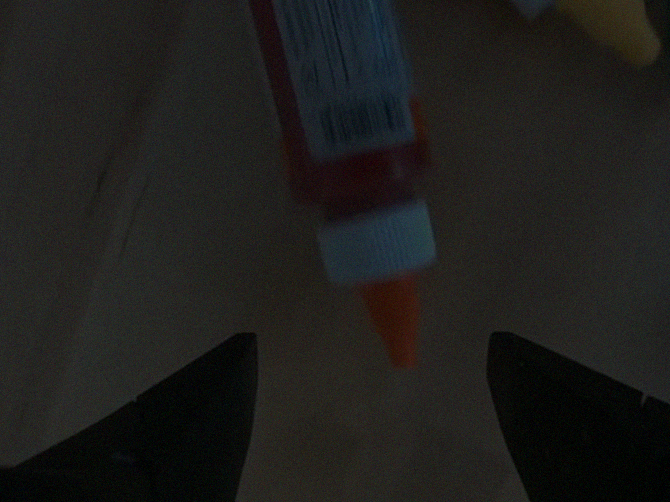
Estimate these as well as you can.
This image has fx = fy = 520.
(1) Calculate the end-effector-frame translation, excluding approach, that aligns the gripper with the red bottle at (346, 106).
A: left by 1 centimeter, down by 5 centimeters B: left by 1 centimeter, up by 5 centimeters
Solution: B: left by 1 centimeter, up by 5 centimeters
